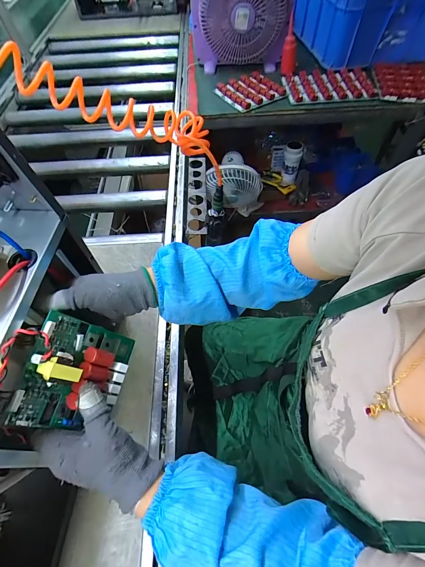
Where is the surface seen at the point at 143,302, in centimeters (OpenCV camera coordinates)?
(-9.1, 2.5, 38.0)

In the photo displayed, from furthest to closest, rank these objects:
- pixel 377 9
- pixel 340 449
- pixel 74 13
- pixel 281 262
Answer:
pixel 74 13
pixel 377 9
pixel 281 262
pixel 340 449

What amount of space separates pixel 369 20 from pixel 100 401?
1.154 metres

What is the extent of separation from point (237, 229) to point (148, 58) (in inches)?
32.00

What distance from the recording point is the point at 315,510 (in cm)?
29.4

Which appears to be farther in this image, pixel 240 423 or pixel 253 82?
pixel 253 82

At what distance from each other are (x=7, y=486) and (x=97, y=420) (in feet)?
0.437

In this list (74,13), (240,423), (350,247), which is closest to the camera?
(350,247)

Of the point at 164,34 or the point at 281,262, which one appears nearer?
the point at 281,262

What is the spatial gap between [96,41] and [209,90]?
72.2cm

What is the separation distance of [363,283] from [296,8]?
3.959ft

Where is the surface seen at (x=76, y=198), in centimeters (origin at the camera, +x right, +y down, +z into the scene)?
(-34.3, -21.3, 73.1)

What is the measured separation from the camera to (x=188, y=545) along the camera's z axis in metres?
0.255

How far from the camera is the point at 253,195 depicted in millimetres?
1042

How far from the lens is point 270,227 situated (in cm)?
37.7

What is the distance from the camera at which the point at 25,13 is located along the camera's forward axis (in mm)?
1889

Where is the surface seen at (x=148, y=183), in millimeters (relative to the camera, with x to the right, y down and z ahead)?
(-252, -395, 1137)

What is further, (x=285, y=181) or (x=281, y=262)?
(x=285, y=181)

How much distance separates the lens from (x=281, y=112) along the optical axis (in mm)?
859

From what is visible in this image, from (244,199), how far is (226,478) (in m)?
0.907

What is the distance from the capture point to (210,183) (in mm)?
972

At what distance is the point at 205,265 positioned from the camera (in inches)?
14.90

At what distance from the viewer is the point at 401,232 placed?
0.771ft
